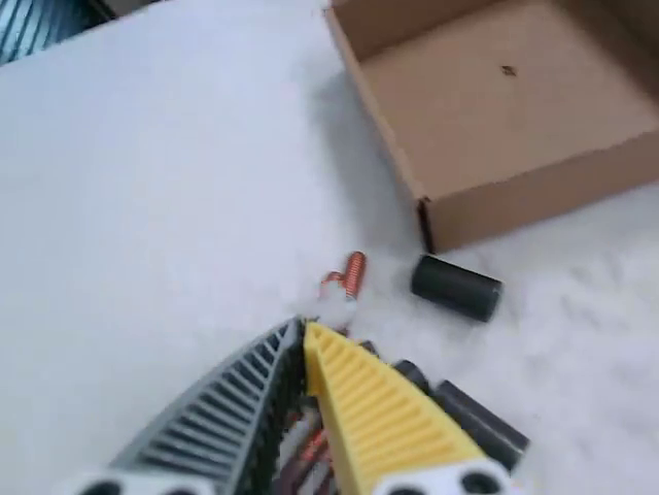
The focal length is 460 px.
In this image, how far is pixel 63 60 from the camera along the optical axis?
1.561ft

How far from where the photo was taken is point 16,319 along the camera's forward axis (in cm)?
29.3

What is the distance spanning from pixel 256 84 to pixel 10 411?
0.26 m

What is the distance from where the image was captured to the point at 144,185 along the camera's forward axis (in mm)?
317

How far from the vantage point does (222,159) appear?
304 millimetres

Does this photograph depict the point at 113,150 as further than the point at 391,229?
Yes

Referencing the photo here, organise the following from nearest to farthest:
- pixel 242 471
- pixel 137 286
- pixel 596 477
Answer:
pixel 242 471 < pixel 596 477 < pixel 137 286

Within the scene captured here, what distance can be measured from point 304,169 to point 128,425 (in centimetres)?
16.5

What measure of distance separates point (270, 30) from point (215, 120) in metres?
0.10

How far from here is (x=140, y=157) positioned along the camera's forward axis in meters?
0.34

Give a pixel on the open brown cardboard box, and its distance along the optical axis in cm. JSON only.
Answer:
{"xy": [535, 197], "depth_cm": 20.4}

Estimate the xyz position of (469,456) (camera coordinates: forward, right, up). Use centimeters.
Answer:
(8.3, 2.4, -3.7)

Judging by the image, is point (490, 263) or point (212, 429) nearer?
point (212, 429)

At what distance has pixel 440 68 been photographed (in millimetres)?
290

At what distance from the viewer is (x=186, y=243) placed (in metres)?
0.28

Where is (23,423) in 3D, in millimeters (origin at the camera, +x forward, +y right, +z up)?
(249, -165, -93)

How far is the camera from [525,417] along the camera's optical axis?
0.18 m

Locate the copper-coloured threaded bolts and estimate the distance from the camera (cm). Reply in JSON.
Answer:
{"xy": [352, 276], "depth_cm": 22.4}

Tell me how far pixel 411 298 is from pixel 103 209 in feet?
0.73
